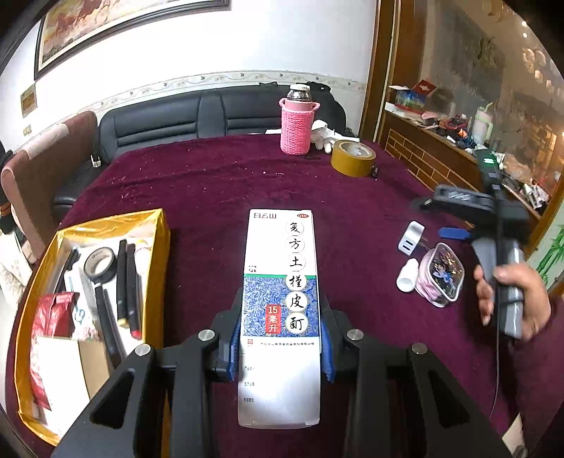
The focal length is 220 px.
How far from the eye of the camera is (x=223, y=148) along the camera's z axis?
0.549 metres

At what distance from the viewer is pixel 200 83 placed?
1.238 m

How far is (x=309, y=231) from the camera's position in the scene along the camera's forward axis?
0.369 ft

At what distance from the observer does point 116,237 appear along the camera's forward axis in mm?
270

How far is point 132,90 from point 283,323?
1.914 metres

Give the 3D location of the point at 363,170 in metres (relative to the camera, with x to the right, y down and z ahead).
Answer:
(0.191, -0.154, 0.464)

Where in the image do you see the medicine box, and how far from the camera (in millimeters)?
(280,307), 92 millimeters

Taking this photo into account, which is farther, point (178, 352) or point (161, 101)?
point (161, 101)

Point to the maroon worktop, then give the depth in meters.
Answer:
(212,183), 0.409 meters

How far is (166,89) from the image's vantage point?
1.183 metres

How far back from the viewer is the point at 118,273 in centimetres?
21.9

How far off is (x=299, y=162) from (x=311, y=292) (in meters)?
0.459

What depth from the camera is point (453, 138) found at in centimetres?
73.5

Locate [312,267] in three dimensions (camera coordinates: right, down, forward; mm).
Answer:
(15, 15, 102)

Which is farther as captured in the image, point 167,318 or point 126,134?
point 126,134

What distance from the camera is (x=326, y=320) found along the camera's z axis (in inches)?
3.43

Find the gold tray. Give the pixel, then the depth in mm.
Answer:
(160, 229), 258 mm

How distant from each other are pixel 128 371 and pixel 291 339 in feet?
0.220

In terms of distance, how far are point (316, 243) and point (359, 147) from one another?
1.120 ft

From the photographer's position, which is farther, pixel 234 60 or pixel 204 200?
pixel 234 60
